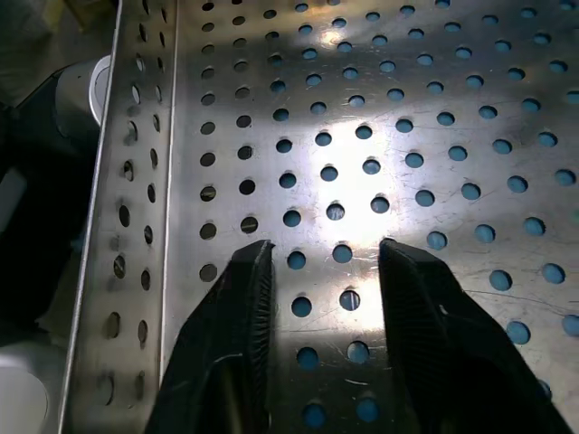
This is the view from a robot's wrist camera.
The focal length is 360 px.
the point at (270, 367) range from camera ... 4.0 in
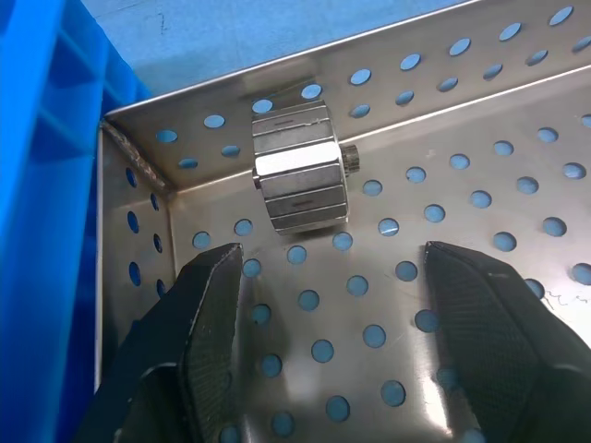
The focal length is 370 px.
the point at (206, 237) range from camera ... 4.7 in
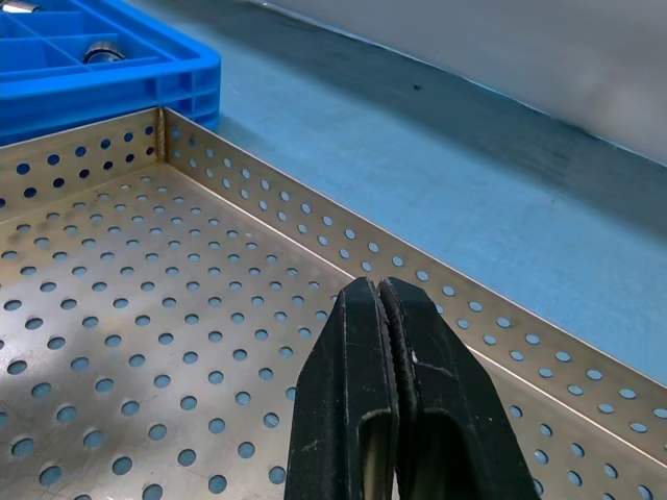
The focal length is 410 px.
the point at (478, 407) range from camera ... 2.4 in
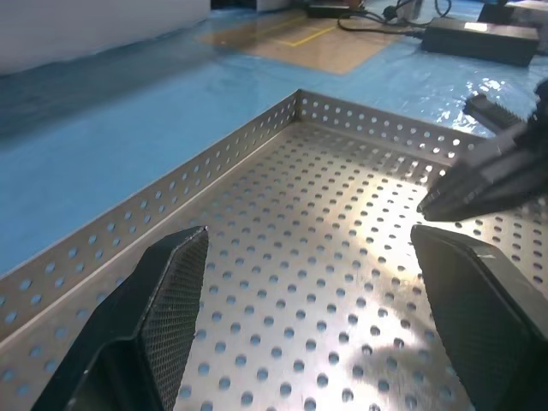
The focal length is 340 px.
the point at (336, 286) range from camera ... 9.4 in
